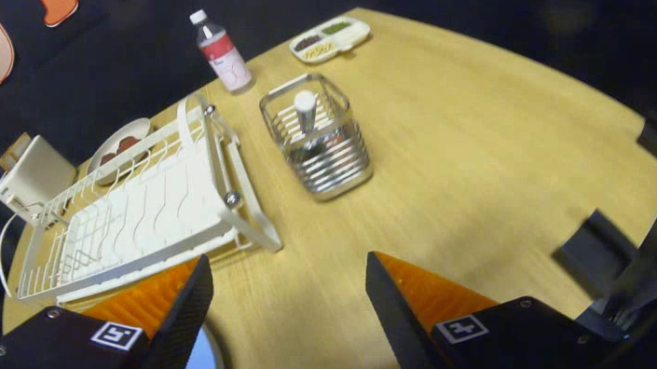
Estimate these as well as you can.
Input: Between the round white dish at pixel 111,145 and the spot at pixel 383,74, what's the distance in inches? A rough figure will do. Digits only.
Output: 25
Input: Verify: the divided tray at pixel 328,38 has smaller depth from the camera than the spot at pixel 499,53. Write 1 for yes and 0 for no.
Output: 0
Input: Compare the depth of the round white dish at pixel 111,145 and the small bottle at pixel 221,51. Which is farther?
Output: round white dish
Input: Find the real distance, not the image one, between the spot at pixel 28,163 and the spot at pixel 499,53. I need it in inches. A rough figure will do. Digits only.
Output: 35
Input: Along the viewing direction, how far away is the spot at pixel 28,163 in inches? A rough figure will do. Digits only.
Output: 16
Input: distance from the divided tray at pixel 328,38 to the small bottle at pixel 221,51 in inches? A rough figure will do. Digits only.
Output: 8
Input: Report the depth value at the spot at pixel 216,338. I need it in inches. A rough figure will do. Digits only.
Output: 9
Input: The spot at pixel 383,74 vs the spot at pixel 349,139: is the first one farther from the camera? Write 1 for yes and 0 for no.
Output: 1
